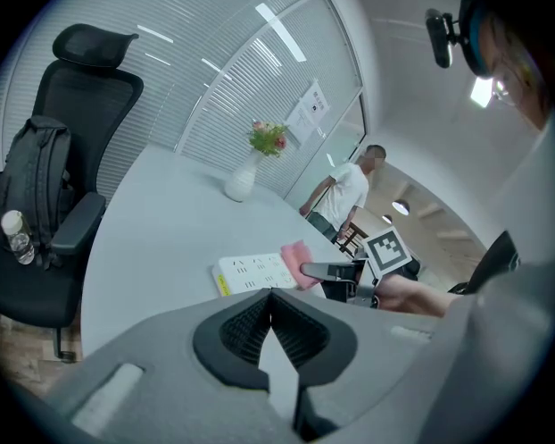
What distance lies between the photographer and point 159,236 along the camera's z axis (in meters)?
0.172

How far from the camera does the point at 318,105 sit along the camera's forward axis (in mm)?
927

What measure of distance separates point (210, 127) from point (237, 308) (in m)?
0.864

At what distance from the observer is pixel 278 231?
19.46 inches

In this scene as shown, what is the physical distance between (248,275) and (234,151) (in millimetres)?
843

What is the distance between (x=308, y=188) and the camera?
1.665 meters

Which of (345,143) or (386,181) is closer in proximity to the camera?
(345,143)

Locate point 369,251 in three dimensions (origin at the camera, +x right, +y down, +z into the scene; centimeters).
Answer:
(14.9, 4.7, 19.2)

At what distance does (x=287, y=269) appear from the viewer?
27.2 centimetres

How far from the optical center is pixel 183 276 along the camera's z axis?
0.498 ft

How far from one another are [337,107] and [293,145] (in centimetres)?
69.4

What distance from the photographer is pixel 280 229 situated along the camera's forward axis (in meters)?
0.530

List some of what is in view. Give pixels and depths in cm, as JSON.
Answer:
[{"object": "strip", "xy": [250, 273], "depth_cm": 19.8}]

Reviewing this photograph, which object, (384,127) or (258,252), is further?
(384,127)

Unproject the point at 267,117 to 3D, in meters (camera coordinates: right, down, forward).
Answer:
(-0.066, -0.708, 0.777)

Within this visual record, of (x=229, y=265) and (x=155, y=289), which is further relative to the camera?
(x=229, y=265)

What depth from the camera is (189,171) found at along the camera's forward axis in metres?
0.473

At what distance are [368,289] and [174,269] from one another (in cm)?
28.3
